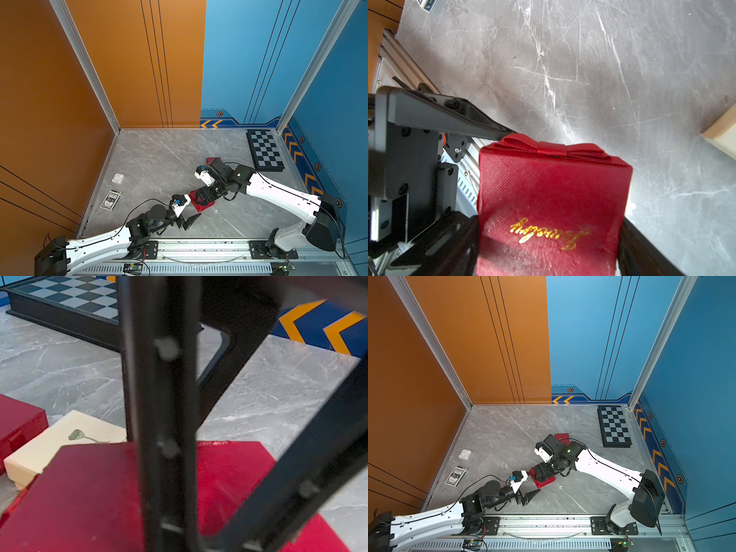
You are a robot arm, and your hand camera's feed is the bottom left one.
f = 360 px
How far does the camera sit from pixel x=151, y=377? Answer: 5.3 cm.
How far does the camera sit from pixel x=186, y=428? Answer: 5.7 cm.
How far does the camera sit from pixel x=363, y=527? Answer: 31.1 cm.
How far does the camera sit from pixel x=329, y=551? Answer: 7.8 cm.
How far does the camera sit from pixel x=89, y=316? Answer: 56.9 cm.
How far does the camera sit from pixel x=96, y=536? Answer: 8.3 cm.
